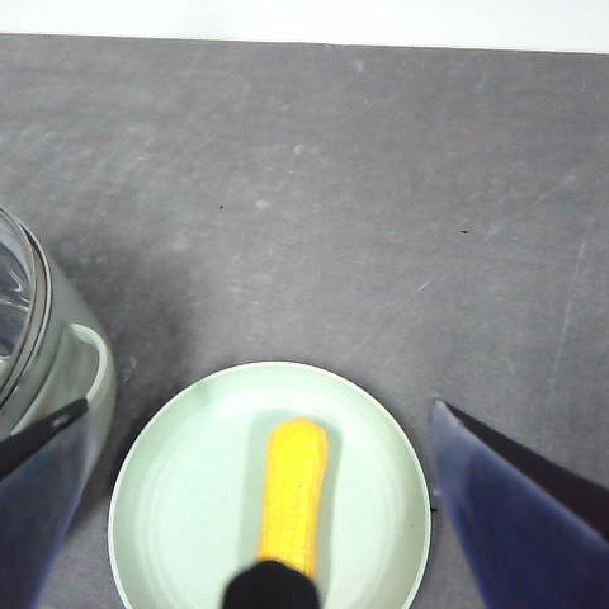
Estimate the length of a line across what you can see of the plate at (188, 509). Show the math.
True size ≈ 19.9 cm
Edges: (114, 485), (426, 485)
Size in the image = 426 - 114 = 312 px
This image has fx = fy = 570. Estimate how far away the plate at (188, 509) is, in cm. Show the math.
Depth = focal length × true size / size in the image = 570 × 19.9 / 312 = 36.4 cm
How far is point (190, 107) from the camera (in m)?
0.660
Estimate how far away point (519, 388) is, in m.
0.410
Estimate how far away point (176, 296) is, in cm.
49.8
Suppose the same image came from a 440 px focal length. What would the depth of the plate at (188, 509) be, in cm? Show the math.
Depth = focal length × true size / size in the image = 440 × 19.9 / 312 = 28.1 cm
